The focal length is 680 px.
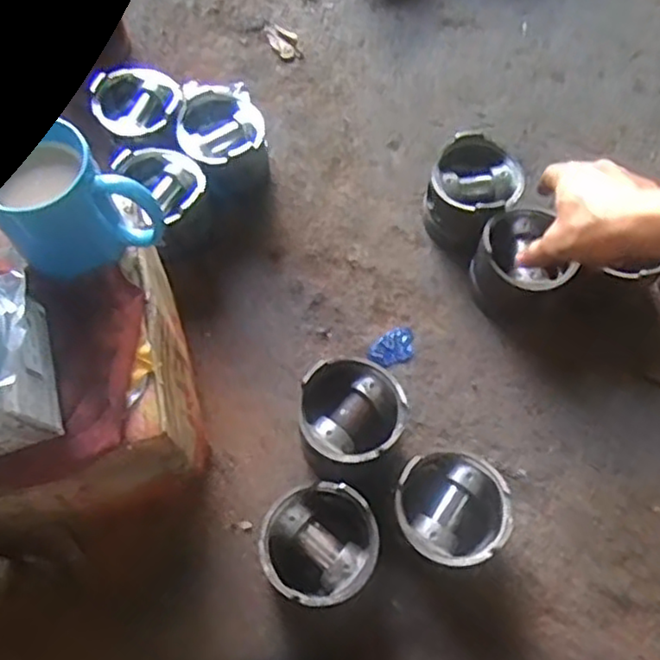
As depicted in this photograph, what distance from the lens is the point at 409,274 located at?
73.4 cm

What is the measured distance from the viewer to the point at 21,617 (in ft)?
1.917

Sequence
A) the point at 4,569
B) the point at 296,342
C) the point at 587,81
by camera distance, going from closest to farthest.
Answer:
the point at 4,569 < the point at 296,342 < the point at 587,81

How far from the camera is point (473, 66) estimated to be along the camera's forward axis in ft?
2.806

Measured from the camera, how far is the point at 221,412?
2.175ft

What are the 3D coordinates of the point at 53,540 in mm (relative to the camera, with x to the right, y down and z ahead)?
(-244, 186, 600)

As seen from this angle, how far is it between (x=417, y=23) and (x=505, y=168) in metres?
0.297

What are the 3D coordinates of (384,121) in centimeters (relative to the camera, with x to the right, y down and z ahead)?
(6.7, -25.4, 82.7)

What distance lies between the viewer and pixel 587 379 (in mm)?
684

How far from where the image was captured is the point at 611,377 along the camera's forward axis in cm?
68.6

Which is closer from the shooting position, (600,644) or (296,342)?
(600,644)

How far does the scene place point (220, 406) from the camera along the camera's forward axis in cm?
66.6

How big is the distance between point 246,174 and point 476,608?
47.8cm

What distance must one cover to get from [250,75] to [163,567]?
582mm

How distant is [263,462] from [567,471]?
0.943 ft

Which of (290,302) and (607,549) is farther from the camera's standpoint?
(290,302)

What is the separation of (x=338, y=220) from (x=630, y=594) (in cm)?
46.9

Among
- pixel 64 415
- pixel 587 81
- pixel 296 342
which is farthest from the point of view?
pixel 587 81

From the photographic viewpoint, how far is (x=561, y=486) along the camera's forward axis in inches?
25.07

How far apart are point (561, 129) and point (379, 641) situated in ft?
1.979

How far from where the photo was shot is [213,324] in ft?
2.313

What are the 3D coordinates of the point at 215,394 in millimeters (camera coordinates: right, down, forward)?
(-113, 64, 671)

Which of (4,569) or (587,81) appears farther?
(587,81)
